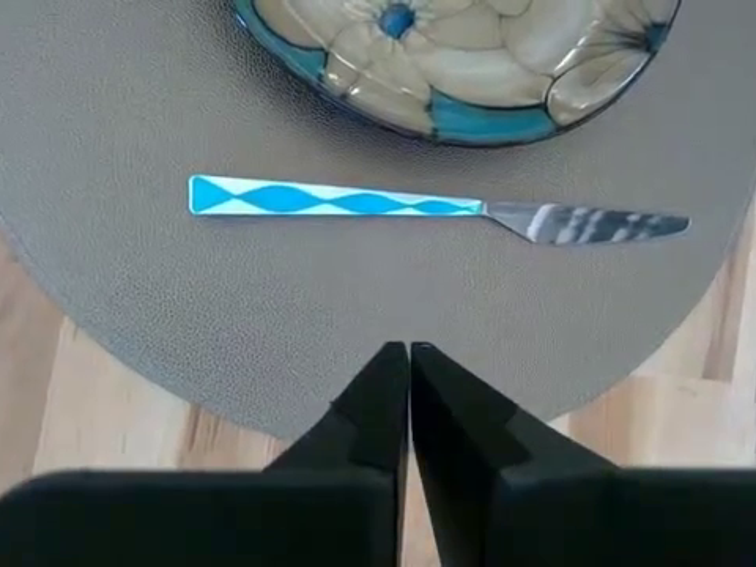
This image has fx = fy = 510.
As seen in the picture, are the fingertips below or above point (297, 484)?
above
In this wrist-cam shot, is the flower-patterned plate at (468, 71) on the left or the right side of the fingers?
right
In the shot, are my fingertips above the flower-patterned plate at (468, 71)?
no
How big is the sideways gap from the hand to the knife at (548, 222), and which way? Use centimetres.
7.5 centimetres right
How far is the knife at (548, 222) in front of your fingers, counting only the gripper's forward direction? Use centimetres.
approximately 13.2 centimetres
